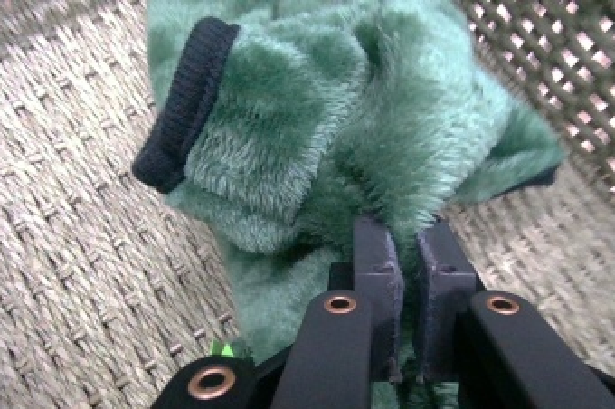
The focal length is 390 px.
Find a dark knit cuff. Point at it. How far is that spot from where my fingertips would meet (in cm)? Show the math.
Where the fingertips would meet: pixel (395, 243), depth ≈ 11.4 cm
Dark knit cuff: pixel (185, 100), depth ≈ 9.8 cm
Ahead = object depth − fingertip depth = 9.8 − 11.4 = -1.6 cm
Right of the fingertips ≈ -5.4 cm
Down from the fingertips ≈ -3.7 cm
Total distance = √(ahead² + right² + down²) = √((-1.6)² + (-5.4)² + (-3.7)²) = 6.7 cm
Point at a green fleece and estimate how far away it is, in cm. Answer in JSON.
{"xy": [340, 127], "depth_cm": 10.9}
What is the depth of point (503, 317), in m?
0.07
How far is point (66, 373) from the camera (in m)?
0.15
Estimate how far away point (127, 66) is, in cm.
18.0
